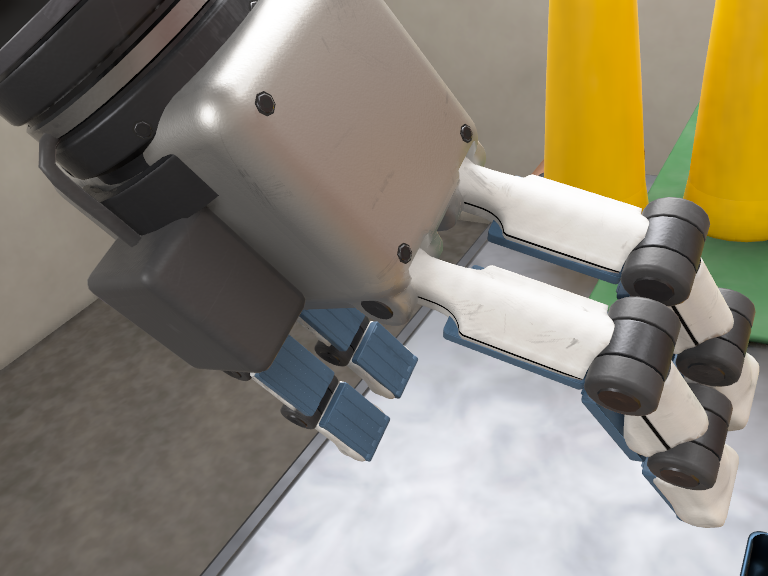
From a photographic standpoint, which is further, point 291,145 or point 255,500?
point 255,500

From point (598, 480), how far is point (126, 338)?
1.903m

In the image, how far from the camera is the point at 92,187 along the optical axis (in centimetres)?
16.8

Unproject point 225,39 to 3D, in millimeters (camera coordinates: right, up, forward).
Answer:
(-30, 47, 137)

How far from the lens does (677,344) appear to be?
0.177 m

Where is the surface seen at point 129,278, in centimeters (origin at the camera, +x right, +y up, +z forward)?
(-5.1, 0.2, 14.6)

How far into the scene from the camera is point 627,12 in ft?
2.137

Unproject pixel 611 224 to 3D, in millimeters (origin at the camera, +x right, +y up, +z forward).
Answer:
(51, 14, 163)

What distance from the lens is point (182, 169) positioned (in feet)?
0.461

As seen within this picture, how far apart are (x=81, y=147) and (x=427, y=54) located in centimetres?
212.0

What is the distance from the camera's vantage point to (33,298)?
2.209 metres

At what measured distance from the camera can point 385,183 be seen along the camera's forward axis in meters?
0.148

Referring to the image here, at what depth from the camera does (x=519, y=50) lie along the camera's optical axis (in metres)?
1.997

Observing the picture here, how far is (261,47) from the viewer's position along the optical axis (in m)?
0.131

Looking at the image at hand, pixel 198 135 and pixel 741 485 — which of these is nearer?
pixel 198 135

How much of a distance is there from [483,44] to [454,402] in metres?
1.643

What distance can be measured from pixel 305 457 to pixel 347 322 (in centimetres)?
39.4

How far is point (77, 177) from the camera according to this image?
0.510 feet

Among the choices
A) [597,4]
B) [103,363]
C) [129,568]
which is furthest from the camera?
[103,363]

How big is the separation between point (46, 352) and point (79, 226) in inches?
15.96

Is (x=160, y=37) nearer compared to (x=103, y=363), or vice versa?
(x=160, y=37)

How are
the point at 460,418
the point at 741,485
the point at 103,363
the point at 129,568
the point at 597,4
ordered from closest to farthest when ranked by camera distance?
the point at 741,485, the point at 460,418, the point at 597,4, the point at 129,568, the point at 103,363

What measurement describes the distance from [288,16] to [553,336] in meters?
0.081
